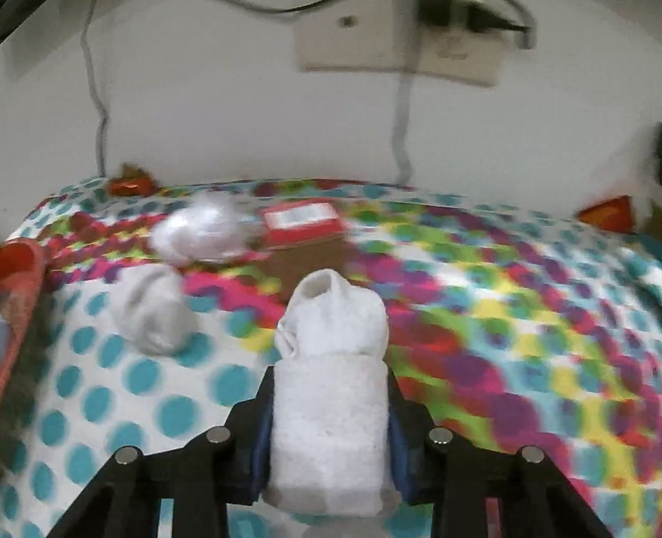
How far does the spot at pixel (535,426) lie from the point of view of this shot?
The range from the camera to the spot at pixel (535,426) is 11.8 cm.
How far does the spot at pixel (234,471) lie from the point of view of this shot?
The range from the camera to the spot at pixel (234,471) is 5.9 cm.
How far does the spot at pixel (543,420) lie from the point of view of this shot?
The range from the camera to the spot at pixel (543,420) is 12.0 cm.
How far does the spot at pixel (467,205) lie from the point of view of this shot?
The range from the camera to the spot at pixel (467,205) is 27.5 cm.
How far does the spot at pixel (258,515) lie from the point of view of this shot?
The range from the camera to the spot at pixel (258,515) is 9.7 cm.
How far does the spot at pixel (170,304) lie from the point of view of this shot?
The range from the camera to the spot at pixel (170,304) is 14.7 cm.
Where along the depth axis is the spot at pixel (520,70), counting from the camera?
In this image, the depth of the spot at pixel (520,70) is roughly 19.7 cm.
